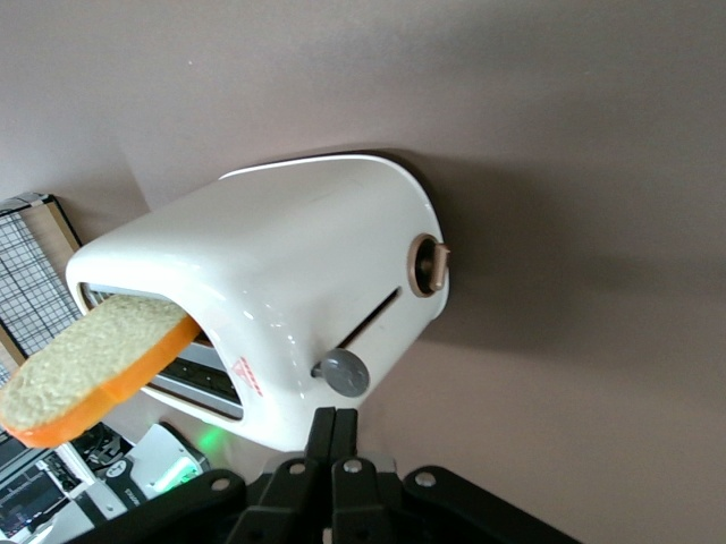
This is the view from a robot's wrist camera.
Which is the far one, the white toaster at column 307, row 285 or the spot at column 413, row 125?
The spot at column 413, row 125.

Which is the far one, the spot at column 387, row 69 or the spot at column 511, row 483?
The spot at column 511, row 483.

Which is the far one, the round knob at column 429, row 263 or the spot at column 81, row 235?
The spot at column 81, row 235.

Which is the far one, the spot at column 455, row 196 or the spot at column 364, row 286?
The spot at column 455, row 196.

